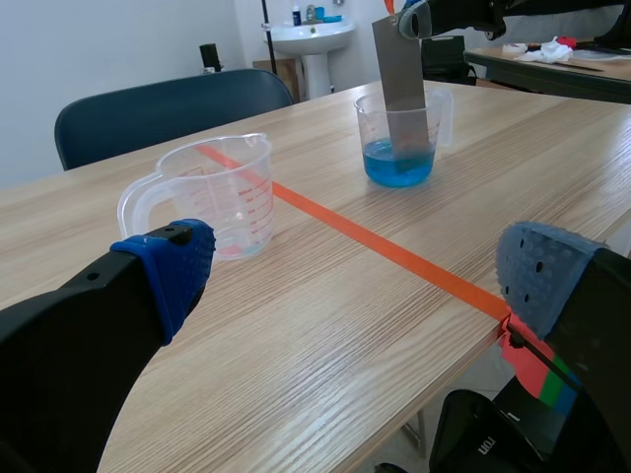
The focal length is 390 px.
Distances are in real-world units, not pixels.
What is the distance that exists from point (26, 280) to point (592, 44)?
4.276 feet

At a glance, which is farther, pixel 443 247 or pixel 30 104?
pixel 30 104

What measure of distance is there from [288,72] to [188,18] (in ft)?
2.17

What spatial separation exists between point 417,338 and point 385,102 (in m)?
0.27

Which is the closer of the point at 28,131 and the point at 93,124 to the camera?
the point at 93,124

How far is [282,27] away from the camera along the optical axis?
237.5cm

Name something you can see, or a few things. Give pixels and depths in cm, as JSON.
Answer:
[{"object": "plate", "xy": [399, 69], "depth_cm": 35.9}]

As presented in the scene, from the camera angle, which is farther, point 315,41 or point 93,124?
point 315,41

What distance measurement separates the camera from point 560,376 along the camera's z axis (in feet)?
0.69

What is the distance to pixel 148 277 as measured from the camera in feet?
0.29

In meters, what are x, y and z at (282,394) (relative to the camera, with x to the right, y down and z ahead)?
(-0.021, 0.087, 0.221)

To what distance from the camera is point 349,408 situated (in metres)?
0.21

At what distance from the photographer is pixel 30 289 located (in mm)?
330

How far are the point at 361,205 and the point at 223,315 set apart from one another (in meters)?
0.19

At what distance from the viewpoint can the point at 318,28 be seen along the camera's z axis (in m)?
2.31

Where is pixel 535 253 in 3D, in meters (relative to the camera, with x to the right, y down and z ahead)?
(0.053, 0.002, 0.094)

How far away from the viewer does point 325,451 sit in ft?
0.63

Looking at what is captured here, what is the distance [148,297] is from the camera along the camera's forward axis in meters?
0.09
